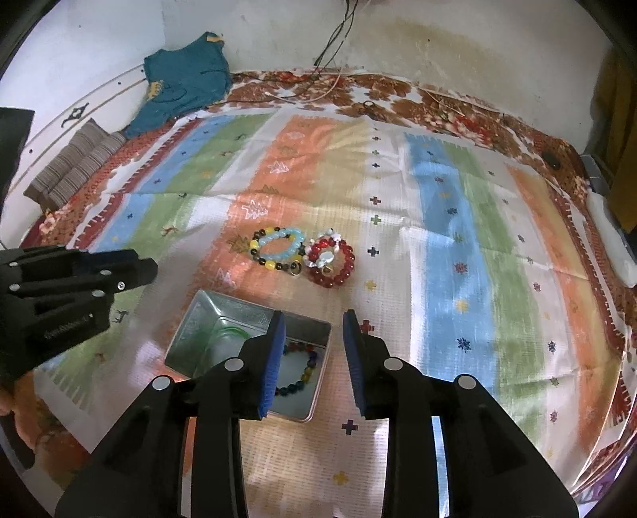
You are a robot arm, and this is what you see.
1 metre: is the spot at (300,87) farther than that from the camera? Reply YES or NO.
NO
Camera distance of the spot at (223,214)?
Approx. 0.380 metres
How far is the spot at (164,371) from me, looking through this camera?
Approx. 0.223 metres
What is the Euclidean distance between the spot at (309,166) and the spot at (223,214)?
Approx. 0.198 metres
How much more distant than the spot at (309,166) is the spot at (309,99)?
Approx. 0.224 metres
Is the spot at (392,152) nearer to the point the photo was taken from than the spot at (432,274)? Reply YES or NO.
NO
